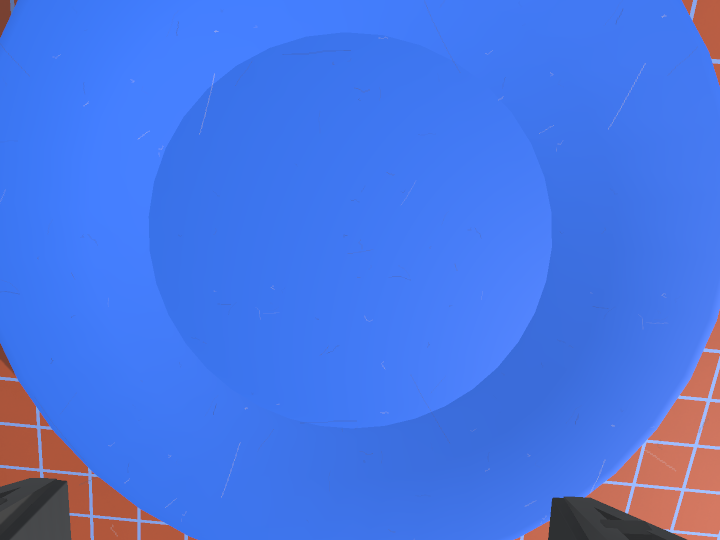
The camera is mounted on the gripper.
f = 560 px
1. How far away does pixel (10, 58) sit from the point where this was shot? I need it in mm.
178 millimeters
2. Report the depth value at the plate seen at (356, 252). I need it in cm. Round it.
21 centimeters
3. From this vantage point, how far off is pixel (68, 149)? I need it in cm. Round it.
19 centimeters
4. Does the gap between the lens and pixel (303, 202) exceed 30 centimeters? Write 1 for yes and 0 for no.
0
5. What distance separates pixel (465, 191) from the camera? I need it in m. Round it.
0.20 meters
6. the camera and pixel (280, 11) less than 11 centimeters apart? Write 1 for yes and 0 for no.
0
